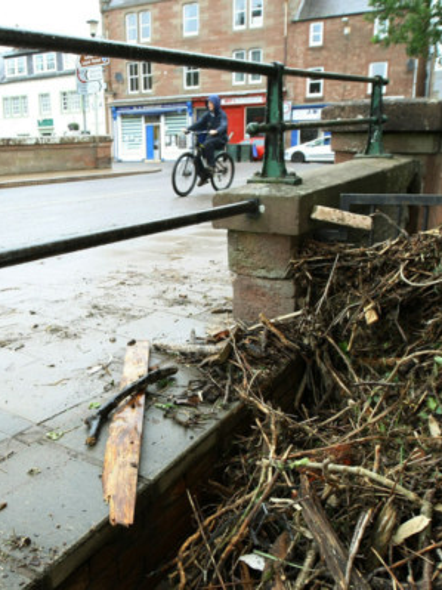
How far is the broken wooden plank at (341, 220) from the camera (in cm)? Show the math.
Edge pixels: (311, 212), (373, 225)
True span ~ 30.5 cm
Apparent span = sqrt((373 - 311)**2 + (225 - 212)**2) = 63 px
Focal length ~ 610 px
Depth = focal length * true span / apparent span = 610 * 30.5 / 63 = 295.3 cm
